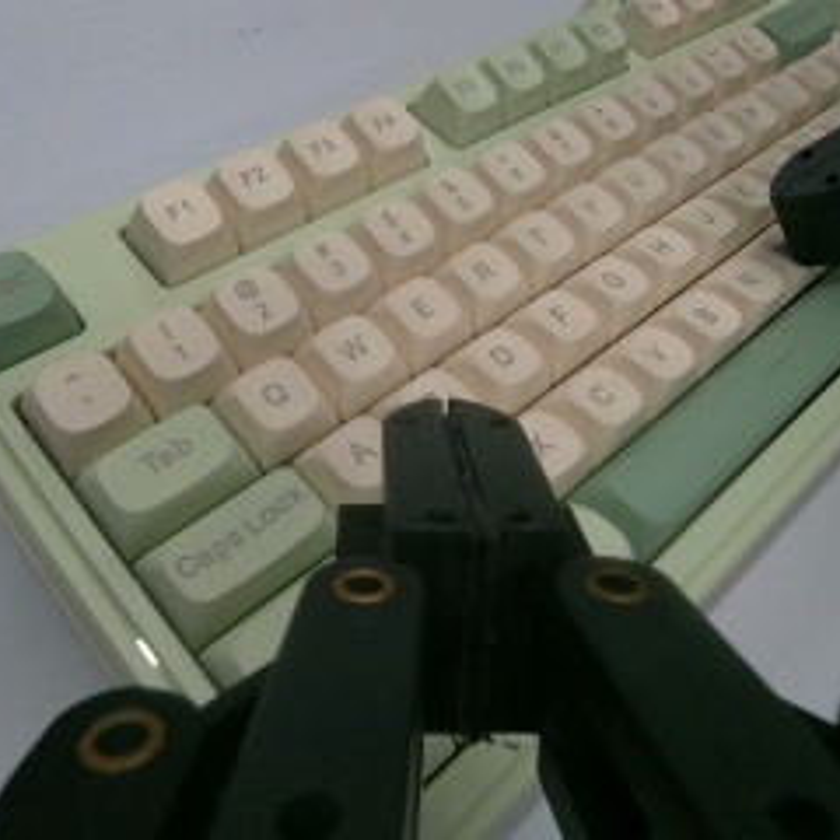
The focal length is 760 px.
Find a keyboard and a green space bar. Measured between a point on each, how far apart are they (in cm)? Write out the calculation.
Keyboard: pixel (495, 239), depth ≈ 17.3 cm
Green space bar: pixel (659, 481), depth ≈ 14.3 cm
Gap across the image ≈ 5.9 cm
Depth gap = 17.3 − 14.3 = 3.0 cm
Distance = √(gap across the image² + depth gap²) = √(5.9² + 3.0²) = 6.6 cm
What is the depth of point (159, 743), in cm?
5.8
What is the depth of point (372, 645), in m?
0.06
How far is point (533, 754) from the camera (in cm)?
10.6
